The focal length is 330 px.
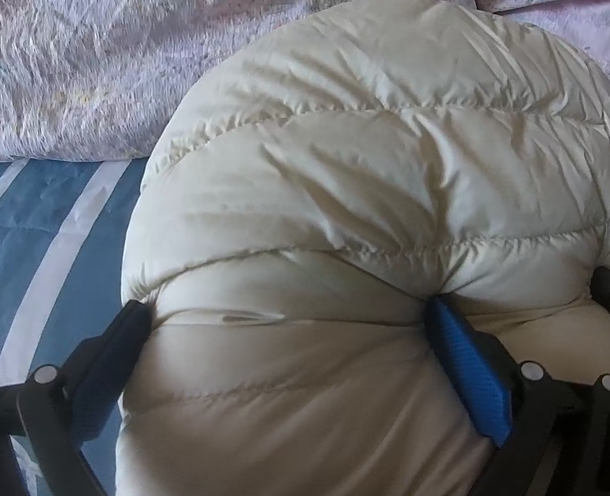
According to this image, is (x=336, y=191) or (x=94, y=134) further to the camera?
(x=94, y=134)

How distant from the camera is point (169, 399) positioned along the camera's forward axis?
7.6 cm

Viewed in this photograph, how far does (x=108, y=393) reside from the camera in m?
0.072

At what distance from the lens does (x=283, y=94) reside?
3.52 inches

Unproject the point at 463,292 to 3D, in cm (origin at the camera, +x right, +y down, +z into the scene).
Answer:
(5.2, 1.6, 10.1)

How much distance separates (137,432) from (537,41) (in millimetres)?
187

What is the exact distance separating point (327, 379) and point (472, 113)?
86 millimetres

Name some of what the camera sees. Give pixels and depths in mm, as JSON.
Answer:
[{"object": "cream puffer jacket", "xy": [377, 162], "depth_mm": 85}]

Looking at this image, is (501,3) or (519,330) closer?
(519,330)

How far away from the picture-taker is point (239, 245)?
3.40 inches

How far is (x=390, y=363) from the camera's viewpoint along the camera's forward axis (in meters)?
0.091

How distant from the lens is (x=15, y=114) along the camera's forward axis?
185mm

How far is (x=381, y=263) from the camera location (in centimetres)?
9.2

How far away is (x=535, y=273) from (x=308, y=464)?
91 millimetres

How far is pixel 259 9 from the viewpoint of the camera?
0.583ft

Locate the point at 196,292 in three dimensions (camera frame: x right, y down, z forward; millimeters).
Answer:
(-29, 13, 88)

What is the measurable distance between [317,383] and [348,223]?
4.2 centimetres

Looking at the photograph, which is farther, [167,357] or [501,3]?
[501,3]
